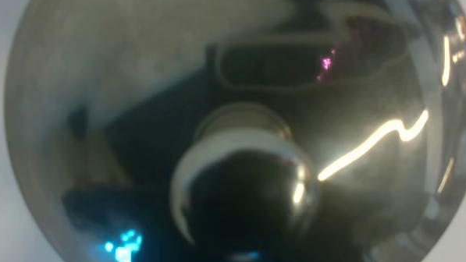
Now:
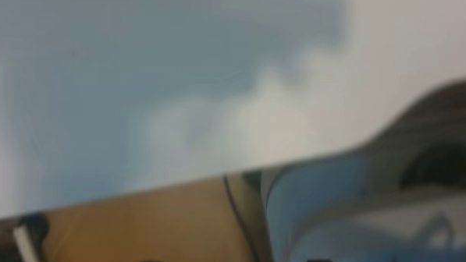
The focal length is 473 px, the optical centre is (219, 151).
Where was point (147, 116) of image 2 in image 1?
out of view
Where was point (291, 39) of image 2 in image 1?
out of view
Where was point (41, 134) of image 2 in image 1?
out of view
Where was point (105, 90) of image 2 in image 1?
out of view
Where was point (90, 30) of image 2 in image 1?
out of view
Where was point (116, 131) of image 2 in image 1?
out of view
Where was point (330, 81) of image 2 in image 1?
out of view
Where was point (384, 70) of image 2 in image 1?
out of view
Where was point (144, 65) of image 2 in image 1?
out of view
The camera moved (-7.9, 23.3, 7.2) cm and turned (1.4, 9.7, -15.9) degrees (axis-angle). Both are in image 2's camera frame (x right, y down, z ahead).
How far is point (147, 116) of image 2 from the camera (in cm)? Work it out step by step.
In image 1: out of view, so can't triangulate
Estimated depth ≈ 27.4 cm
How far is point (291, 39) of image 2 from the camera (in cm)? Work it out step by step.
In image 1: out of view, so can't triangulate
Estimated depth ≈ 25.7 cm
